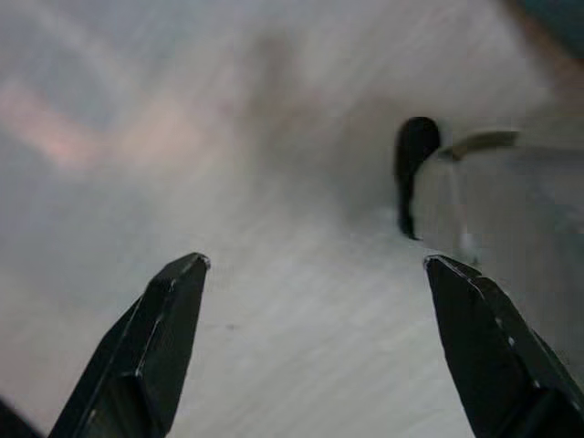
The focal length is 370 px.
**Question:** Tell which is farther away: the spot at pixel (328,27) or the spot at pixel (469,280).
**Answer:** The spot at pixel (328,27)

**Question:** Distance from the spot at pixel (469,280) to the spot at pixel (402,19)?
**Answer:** Around 55.1 centimetres

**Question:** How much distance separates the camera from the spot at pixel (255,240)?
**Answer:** Around 65.3 centimetres

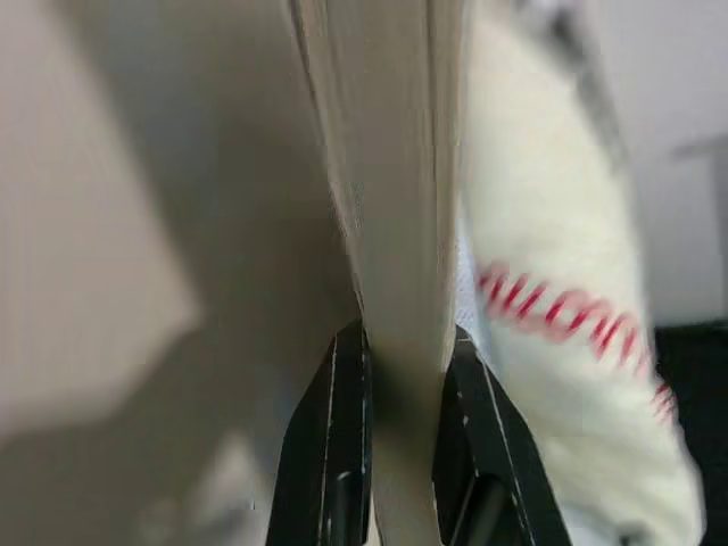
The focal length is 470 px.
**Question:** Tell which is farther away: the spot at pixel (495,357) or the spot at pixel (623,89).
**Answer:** The spot at pixel (623,89)

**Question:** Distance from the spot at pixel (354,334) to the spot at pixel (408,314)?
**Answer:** Around 1.3 centimetres

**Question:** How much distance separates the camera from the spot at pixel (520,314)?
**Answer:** Around 24.3 centimetres

